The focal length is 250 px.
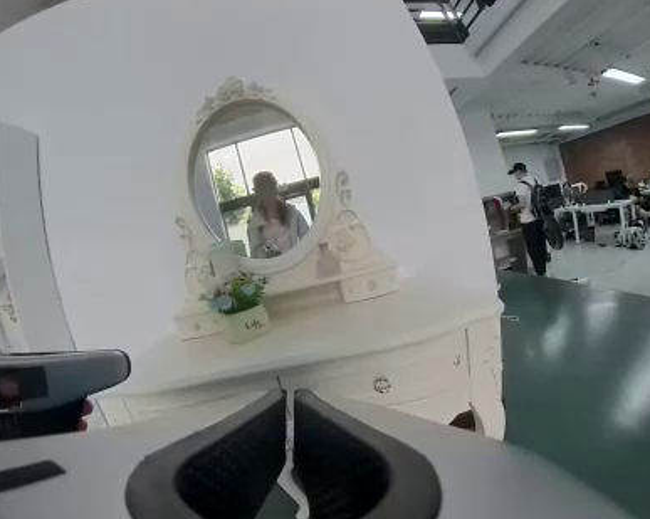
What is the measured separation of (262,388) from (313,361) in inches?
4.84

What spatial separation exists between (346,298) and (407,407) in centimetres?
35.4

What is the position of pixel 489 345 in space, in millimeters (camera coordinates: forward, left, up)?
(500, -366, -183)

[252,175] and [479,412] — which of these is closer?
[479,412]

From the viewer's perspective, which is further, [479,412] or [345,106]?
[345,106]

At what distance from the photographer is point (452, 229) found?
35.32 inches

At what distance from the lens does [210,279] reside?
2.606 ft

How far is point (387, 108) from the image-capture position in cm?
84.8

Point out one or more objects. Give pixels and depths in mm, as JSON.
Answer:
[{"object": "drawer knob", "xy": [380, 385], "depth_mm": 463}]

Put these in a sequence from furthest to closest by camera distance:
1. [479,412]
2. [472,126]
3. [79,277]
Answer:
[472,126] → [79,277] → [479,412]

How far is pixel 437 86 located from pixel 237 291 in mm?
1057

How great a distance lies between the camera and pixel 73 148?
76.5cm

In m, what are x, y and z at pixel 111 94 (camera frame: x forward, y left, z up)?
(0.754, 0.880, 0.722)

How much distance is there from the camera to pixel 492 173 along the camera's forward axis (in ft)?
12.022

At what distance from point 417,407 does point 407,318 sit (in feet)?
0.621

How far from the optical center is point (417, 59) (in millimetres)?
866

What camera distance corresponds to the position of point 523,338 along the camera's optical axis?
1542mm

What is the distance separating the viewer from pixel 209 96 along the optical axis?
76.8 centimetres
